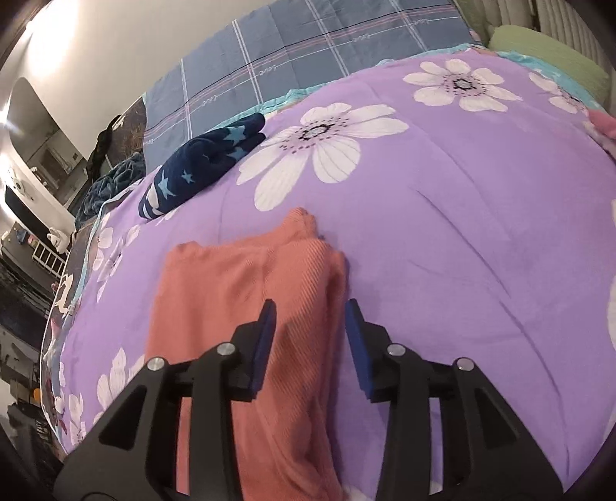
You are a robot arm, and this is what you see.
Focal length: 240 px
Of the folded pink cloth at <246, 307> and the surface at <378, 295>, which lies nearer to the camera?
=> That would be the surface at <378, 295>.
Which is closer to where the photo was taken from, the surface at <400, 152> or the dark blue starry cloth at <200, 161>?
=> The surface at <400, 152> is nearer.
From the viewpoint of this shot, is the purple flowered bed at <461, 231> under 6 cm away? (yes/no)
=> No.
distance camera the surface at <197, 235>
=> It's roughly 27.9 cm from the lens.
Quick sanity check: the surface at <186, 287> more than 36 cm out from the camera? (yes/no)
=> No.
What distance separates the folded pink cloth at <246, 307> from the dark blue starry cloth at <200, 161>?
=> ~26.5 cm
